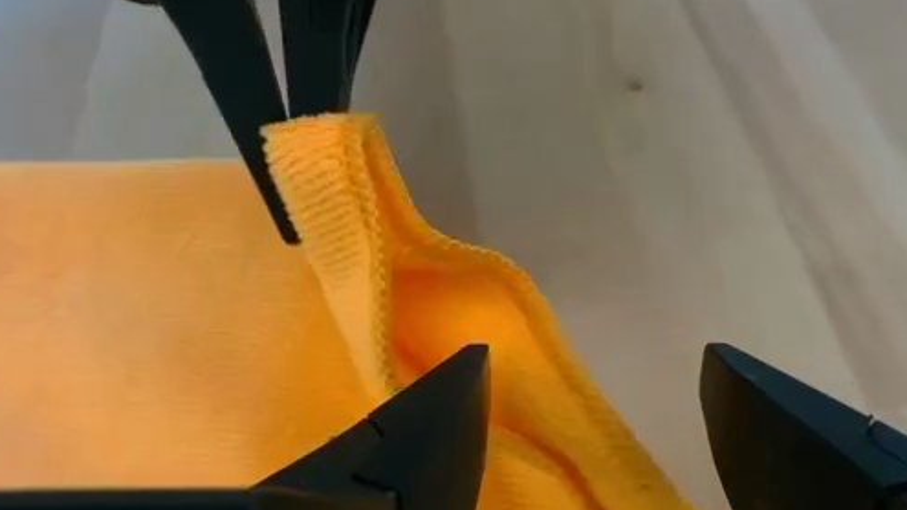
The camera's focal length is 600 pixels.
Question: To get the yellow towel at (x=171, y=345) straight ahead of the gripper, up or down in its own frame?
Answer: Down.

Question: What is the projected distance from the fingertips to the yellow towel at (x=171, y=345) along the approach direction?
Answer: 5.7 centimetres.

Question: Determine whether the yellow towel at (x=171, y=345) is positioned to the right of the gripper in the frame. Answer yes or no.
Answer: No.

